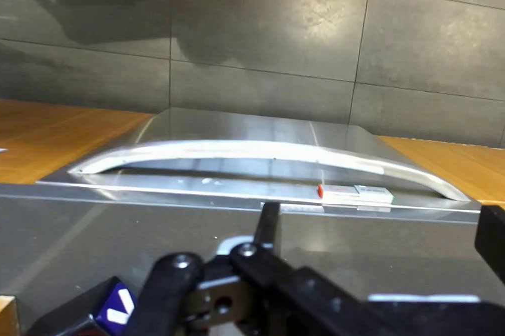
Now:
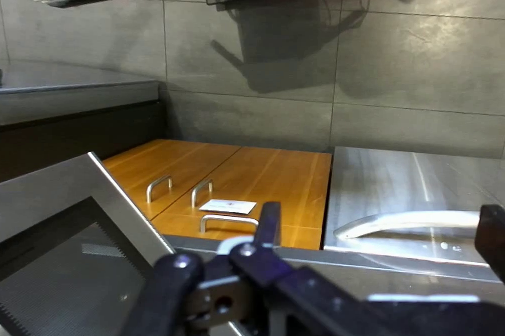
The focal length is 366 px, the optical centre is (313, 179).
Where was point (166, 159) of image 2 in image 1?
out of view
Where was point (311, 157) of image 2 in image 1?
[138, 117]
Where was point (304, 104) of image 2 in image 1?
[137, 60]
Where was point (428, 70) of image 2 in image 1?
[271, 29]
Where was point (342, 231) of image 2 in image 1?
[77, 166]
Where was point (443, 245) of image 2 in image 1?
[206, 180]
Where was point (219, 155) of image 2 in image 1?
[10, 110]
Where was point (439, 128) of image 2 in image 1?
[287, 92]
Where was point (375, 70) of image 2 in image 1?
[215, 25]
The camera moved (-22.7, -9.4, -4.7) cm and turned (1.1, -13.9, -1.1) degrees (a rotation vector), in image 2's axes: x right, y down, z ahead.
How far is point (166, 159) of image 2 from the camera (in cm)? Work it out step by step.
Same point in image 1: out of view, so can't triangulate
Depth ~ 105.8 cm
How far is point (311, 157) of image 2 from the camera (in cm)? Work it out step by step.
Same point in image 1: (138, 117)
Lens distortion: small
Corrected for the turn = (138, 117) rotated by (-1.1, 13.9, 1.1) degrees = (239, 127)
Parallax in x = 239 - 311 = -72 px
Pixels from centre = 239 - 313 = -74 px
Depth = (focal length * move right - pixels from centre * move ahead) / parallax = (366 * (-22.7) - (-74) * (-4.7)) / (-72) = (-8308.2 - 347.8) / (-72) = -8656 / (-72) = 120.2 cm
